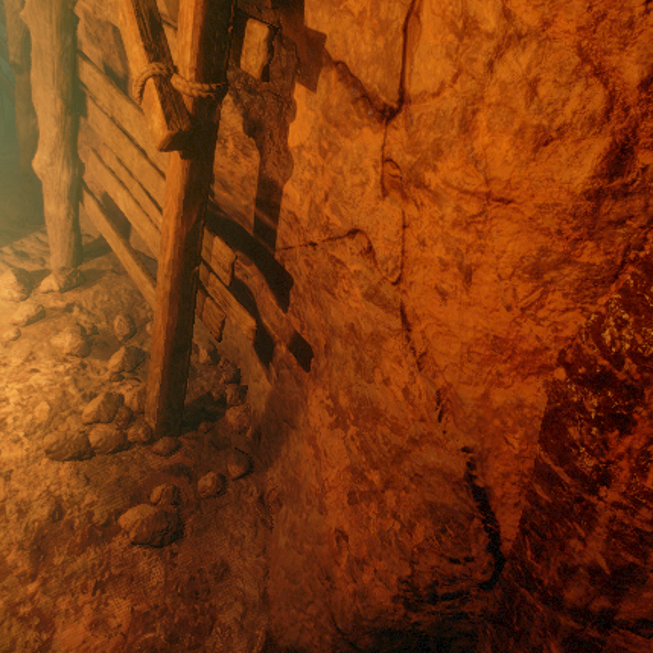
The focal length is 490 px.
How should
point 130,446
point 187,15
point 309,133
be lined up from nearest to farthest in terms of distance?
point 187,15
point 309,133
point 130,446

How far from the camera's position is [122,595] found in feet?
11.1

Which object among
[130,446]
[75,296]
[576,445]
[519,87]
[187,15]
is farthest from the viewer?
[75,296]

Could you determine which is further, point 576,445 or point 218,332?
point 218,332

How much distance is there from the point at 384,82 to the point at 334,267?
111cm

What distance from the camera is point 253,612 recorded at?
134 inches

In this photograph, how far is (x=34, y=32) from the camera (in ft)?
12.7

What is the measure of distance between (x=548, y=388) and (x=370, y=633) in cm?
186

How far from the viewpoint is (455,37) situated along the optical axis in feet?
5.49

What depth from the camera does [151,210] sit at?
3761mm

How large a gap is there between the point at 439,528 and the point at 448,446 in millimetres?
424

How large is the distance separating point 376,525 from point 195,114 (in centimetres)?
245

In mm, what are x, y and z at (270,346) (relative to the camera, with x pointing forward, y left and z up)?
(4003, 469, -146)

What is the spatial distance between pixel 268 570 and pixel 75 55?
15.1 feet

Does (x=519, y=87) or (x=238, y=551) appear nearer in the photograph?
(x=519, y=87)

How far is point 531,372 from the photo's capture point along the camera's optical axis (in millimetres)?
1939

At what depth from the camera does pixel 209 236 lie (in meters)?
3.12

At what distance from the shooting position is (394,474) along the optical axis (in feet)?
9.01

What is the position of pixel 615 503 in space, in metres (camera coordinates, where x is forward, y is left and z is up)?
(1.72, -0.96, -0.58)

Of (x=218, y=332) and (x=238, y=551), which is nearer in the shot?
(x=218, y=332)

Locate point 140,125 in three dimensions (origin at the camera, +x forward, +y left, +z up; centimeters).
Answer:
(348, 139, 151)

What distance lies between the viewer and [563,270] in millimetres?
1721

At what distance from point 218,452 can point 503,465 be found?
9.16ft
